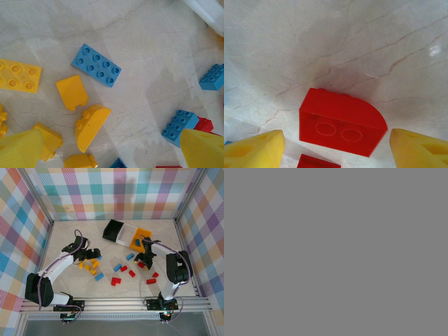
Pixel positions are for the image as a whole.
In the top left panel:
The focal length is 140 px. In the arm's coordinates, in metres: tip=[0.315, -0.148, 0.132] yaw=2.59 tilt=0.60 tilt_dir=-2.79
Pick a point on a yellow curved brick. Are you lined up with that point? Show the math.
Yellow curved brick: at (90, 122)
Spot straight below the gripper: (80, 109)
Error right in the image ≈ 0.007 m
Error up in the image ≈ -0.011 m
Image right, in the arm's axes = (cos(yaw), sin(yaw)) = (cos(2.59), sin(2.59)) = (-0.852, 0.524)
Image up, in the arm's axes = (-sin(yaw), cos(yaw)) = (-0.524, -0.852)
Move = error right * image right + error up * image up = 0.007 * (-0.852, 0.524) + (-0.011) * (-0.524, -0.852) = (0.000, 0.013) m
Goal = tip + move = (0.315, -0.148) + (0.000, 0.013) = (0.315, -0.135) m
Length of the move = sqrt(0.000^2 + 0.013^2) = 0.013 m
Lined up (within 0.02 m)? 0.013 < 0.02, so yes
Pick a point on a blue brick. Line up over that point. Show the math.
Blue brick: at (96, 65)
Spot straight below the gripper: (80, 109)
Error right in the image ≈ 0.019 m
Error up in the image ≈ 0.062 m
Image right, in the arm's axes = (cos(yaw), sin(yaw)) = (cos(2.59), sin(2.59)) = (-0.852, 0.524)
Image up, in the arm's axes = (-sin(yaw), cos(yaw)) = (-0.524, -0.852)
Move = error right * image right + error up * image up = 0.019 * (-0.852, 0.524) + 0.062 * (-0.524, -0.852) = (-0.049, -0.043) m
Goal = tip + move = (0.315, -0.148) + (-0.049, -0.043) = (0.266, -0.191) m
Length of the move = sqrt((-0.049)^2 + (-0.043)^2) = 0.065 m
Lined up before moving (within 0.02 m)? 0.065 >= 0.02, so no
